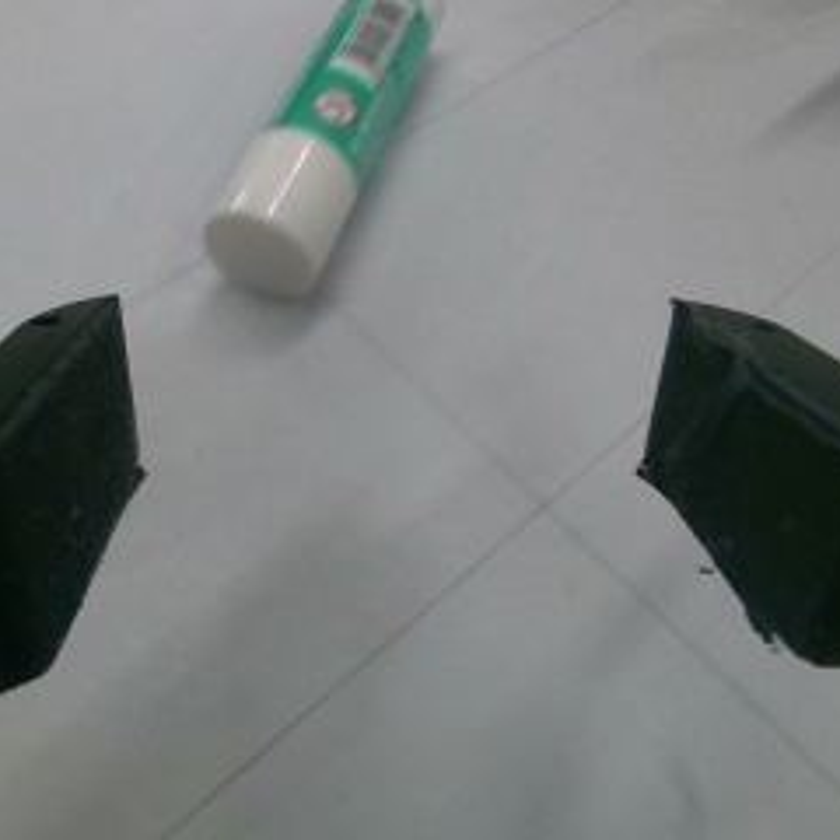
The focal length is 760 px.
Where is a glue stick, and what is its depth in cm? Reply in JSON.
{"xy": [330, 148], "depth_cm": 15.9}
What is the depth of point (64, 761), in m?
0.123
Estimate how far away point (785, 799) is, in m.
0.117
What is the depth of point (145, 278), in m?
0.173
